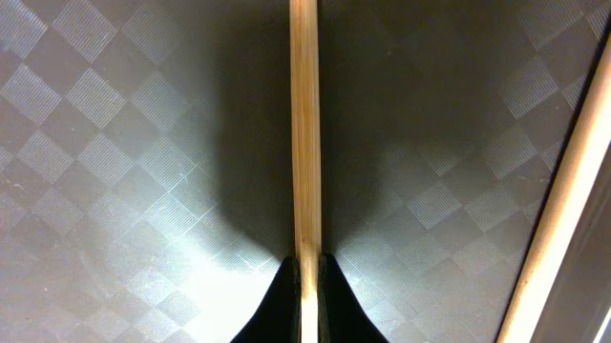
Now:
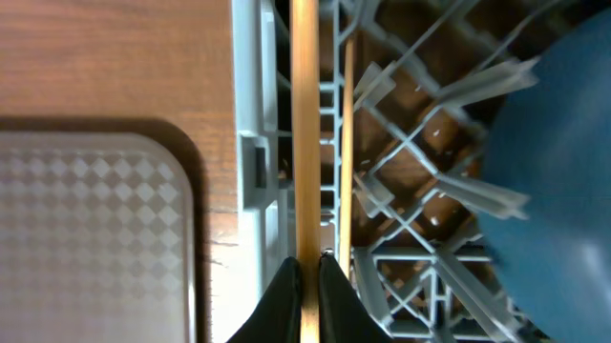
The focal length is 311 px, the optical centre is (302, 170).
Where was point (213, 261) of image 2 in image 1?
out of view
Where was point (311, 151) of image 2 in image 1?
moved
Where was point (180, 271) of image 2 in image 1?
out of view
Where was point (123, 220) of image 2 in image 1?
out of view
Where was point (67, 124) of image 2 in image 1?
out of view
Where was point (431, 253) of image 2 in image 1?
out of view
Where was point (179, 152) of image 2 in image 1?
out of view
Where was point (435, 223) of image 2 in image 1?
out of view
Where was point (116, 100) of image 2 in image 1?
out of view
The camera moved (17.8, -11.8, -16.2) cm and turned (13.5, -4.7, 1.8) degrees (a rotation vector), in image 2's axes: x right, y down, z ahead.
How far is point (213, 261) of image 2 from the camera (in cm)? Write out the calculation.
In image 1: out of view, so can't triangulate
Depth ~ 23.7 cm
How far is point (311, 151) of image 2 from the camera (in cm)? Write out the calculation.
In image 1: it moved, so can't triangulate
Depth ~ 8.7 cm
